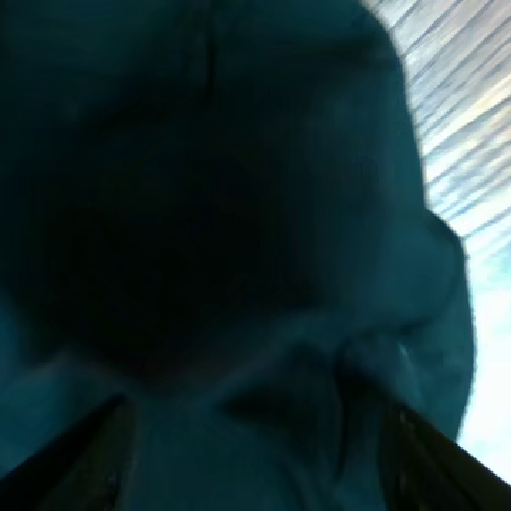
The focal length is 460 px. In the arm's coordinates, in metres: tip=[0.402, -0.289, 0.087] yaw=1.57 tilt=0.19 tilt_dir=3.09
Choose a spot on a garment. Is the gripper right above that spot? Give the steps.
Garment: at (135, 161)
Where the gripper would land: (257, 288)
Error right in the image ≈ -0.044 m
Error up in the image ≈ 0.047 m
Image right, in the arm's axes = (cos(yaw), sin(yaw)) = (cos(1.57), sin(1.57)) = (0.001, 1.000)
Image up, in the arm's axes = (-sin(yaw), cos(yaw)) = (-1.000, 0.001)
Move = error right × image right + error up × image up = -0.044 × (0.001, 1.000) + 0.047 × (-1.000, 0.001) = (-0.047, -0.044) m
Target = tip + move = (0.402, -0.289) + (-0.047, -0.044) = (0.355, -0.333) m
Distance to move = √((-0.047)² + (-0.044)²) = 0.064 m
Lined up (within 0.02 m)? 0.064 ≥ 0.02, so no
